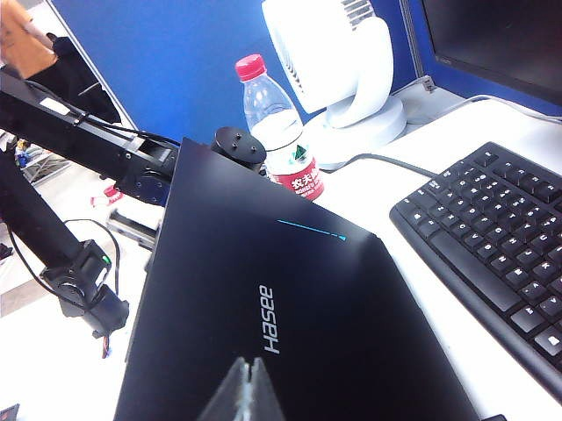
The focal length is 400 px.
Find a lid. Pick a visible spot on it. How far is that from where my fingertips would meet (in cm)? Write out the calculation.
Where the fingertips would meet: pixel (248, 364), depth ≈ 9.6 cm
Lid: pixel (250, 66), depth ≈ 43.0 cm
Forward = object depth − fingertip depth = 43.0 − 9.6 = 33.4 cm
Right of the fingertips ≈ -2.9 cm
Down from the fingertips ≈ -19.1 cm
Straight-line distance = √(forward² + right² + down²) = √(33.4² + (-2.9)² + (-19.1)²) = 38.6 cm
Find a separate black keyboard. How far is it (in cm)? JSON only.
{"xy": [483, 223], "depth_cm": 38.6}
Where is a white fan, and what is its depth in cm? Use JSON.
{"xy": [332, 44], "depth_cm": 60.7}
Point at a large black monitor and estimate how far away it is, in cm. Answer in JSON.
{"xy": [506, 41], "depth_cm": 33.3}
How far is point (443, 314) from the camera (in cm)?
35.7
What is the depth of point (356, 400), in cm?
21.0
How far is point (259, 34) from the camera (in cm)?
71.2
